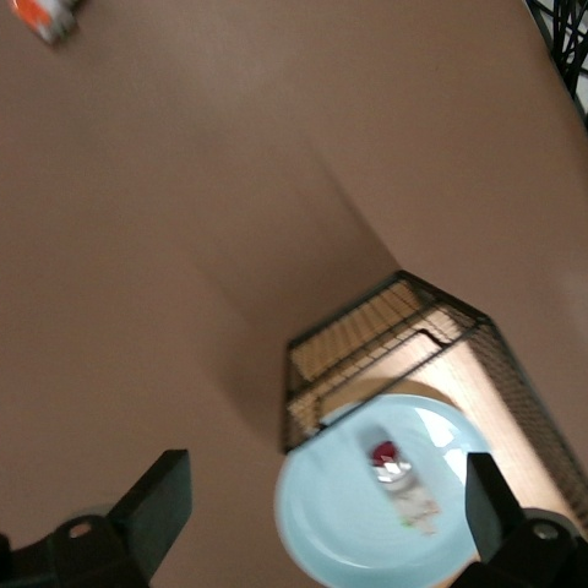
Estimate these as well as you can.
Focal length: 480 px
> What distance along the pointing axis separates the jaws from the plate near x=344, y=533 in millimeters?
Roughly 237 millimetres ahead of the tips.
